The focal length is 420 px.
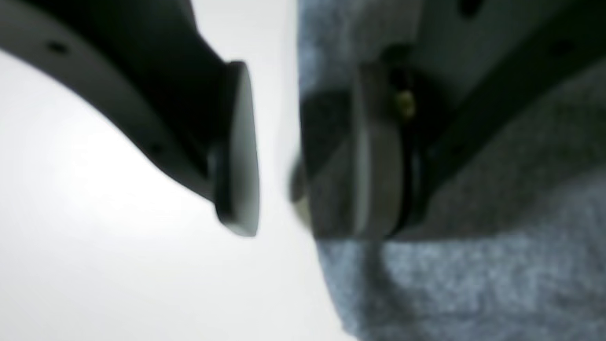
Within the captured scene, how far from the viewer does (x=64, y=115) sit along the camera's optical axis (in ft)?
0.539

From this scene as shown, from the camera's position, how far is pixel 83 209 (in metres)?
0.165

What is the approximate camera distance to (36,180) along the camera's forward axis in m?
0.168

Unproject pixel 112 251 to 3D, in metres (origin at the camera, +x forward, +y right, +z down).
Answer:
(0.162, -0.072, 0.031)

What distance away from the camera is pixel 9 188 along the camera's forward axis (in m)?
0.170

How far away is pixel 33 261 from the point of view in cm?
16.8

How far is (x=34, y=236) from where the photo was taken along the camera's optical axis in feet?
0.553

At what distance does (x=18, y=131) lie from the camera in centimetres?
16.8

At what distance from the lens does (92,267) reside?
16.3 centimetres

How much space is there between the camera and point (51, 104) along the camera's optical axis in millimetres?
165
